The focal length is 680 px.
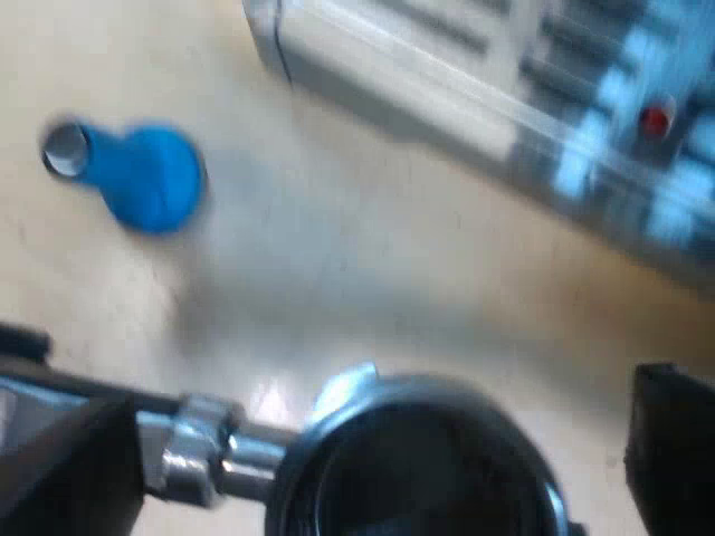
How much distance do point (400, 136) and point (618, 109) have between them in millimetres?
90

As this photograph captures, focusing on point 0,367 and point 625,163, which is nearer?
point 0,367

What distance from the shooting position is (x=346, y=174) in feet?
1.03

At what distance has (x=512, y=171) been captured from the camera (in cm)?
25.4

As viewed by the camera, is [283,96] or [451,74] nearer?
[451,74]

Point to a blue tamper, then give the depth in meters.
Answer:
(140, 173), 0.298 meters

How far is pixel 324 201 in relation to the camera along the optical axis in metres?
0.32

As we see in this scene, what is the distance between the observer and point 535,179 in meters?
0.25

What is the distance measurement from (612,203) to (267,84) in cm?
16.9

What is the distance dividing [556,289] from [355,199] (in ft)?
0.32

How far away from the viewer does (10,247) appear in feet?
1.16

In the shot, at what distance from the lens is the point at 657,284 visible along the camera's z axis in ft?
0.93

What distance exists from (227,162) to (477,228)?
0.403ft

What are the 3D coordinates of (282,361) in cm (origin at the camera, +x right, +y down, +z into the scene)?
(-4.0, 3.8, 31.8)

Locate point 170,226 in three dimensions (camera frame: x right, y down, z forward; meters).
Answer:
(-0.092, -0.026, 0.321)

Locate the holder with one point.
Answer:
(419, 458)

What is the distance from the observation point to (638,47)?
0.766ft

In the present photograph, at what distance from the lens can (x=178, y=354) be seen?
0.33m

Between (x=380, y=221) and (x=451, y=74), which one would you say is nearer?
(x=451, y=74)
